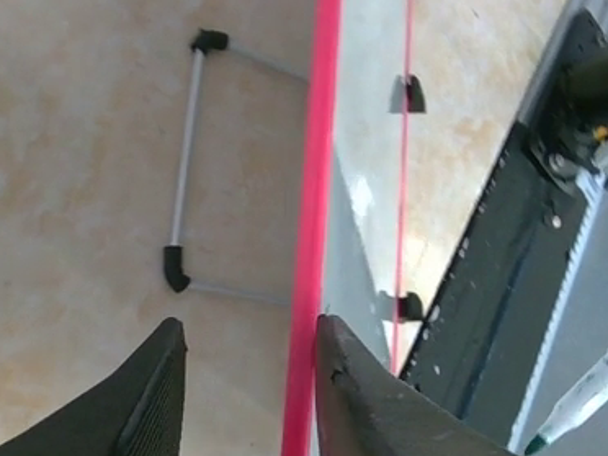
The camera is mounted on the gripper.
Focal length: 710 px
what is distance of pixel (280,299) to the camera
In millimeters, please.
About 428mm
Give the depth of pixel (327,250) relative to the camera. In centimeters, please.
About 16.4cm
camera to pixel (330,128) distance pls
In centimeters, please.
About 16.7cm
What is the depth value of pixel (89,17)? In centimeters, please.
About 37.5cm
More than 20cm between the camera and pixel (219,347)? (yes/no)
Yes
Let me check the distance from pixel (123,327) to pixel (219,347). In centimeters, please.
About 6.0cm
